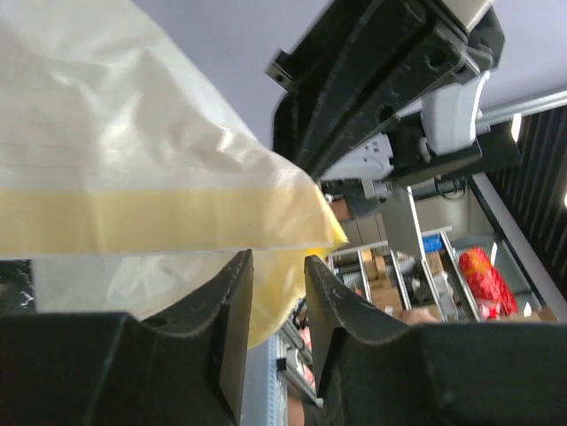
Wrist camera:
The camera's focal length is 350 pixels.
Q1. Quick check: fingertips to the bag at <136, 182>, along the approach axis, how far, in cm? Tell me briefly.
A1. To be level with the bag at <136, 182>, the gripper must still advance 1.7 cm.

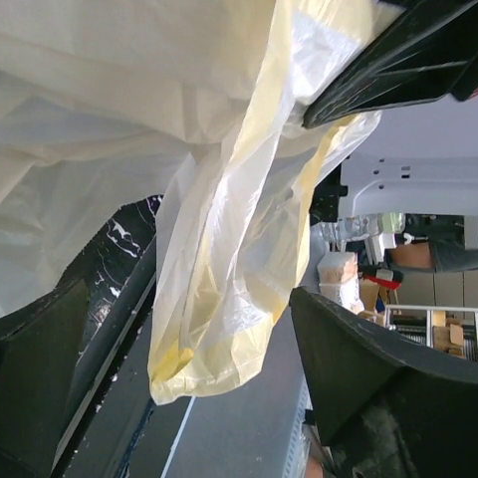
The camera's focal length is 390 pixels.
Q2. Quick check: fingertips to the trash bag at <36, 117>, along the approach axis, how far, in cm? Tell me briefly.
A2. To be level with the trash bag at <36, 117>, the gripper must still advance 14.9 cm.

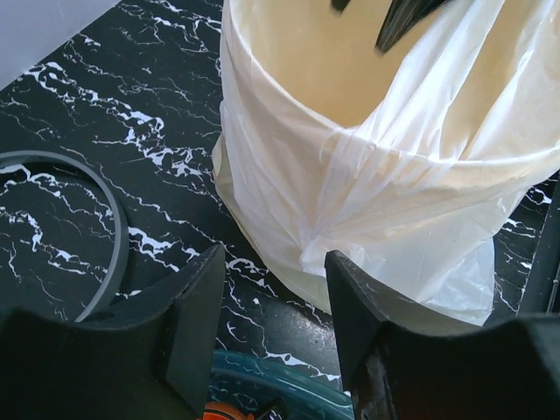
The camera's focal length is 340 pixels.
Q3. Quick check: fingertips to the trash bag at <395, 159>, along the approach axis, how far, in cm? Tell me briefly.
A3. To be level with the trash bag at <395, 159>, the gripper must still advance 4.2 cm.

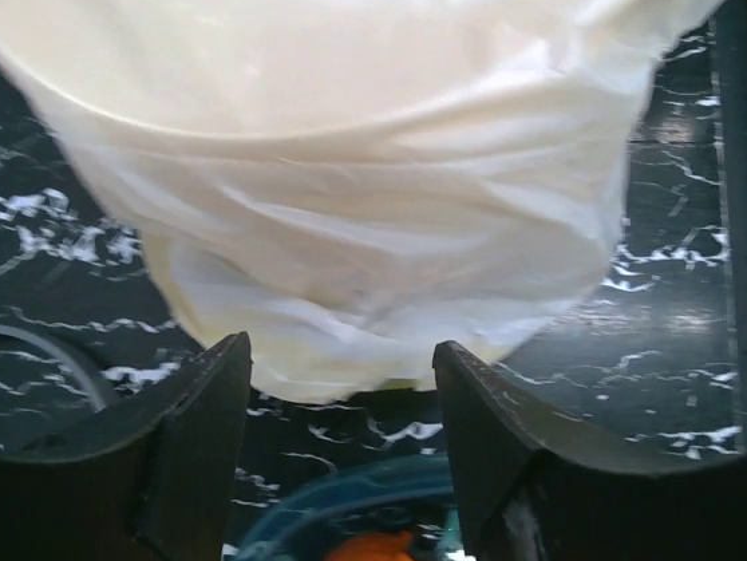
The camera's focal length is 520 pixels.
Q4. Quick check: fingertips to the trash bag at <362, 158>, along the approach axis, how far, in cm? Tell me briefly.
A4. To be level with the trash bag at <362, 158>, the gripper must still advance 2.9 cm.

